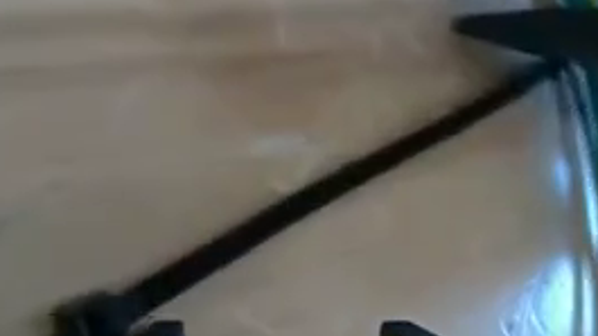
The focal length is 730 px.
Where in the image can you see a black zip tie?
[299, 217]

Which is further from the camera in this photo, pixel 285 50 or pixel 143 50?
pixel 285 50

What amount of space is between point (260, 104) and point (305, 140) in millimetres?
12

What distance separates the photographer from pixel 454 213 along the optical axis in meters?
0.169

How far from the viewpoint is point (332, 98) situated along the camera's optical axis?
0.146 m

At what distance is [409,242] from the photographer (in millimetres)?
156

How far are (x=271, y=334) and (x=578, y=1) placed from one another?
0.137 metres

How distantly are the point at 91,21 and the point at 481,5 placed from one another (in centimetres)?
10.8

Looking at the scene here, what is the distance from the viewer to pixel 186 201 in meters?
0.118

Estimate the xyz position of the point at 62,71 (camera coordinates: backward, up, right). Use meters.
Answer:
(-0.105, 0.014, -0.035)

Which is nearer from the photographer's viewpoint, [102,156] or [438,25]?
[102,156]

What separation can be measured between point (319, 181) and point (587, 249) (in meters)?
0.100

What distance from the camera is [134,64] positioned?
0.375 feet

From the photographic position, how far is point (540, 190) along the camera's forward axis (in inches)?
7.62

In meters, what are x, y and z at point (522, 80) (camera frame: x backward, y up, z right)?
(-0.193, 0.021, 0.054)

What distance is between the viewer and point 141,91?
4.52 inches

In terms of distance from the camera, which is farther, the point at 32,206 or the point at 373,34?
the point at 373,34

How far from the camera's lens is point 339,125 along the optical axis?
14.6cm
